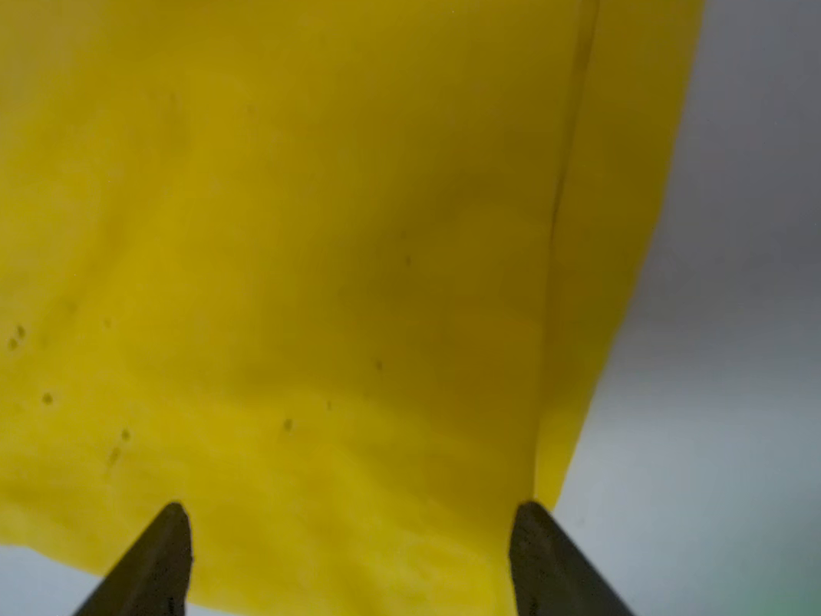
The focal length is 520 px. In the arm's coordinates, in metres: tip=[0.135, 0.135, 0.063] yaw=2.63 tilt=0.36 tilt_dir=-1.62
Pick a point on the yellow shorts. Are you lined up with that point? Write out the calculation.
Yellow shorts: at (179, 140)
Going straight down, the gripper lands at: (378, 399)
Offset right in the image ≈ -0.051 m
Offset up in the image ≈ 0.066 m
Image right, in the arm's axes = (cos(yaw), sin(yaw)) = (cos(2.63), sin(2.63)) = (-0.872, 0.490)
Image up, in the arm's axes = (-sin(yaw), cos(yaw)) = (-0.490, -0.872)
Move = offset right × image right + offset up × image up = -0.051 × (-0.872, 0.490) + 0.066 × (-0.490, -0.872) = (0.012, -0.083) m
Target = tip + move = (0.135, 0.135) + (0.012, -0.083) = (0.147, 0.052) m
Length of the move = √(0.012² + (-0.083)²) = 0.084 m
Lined up (within 0.02 m)? 0.084 ≥ 0.02, so no
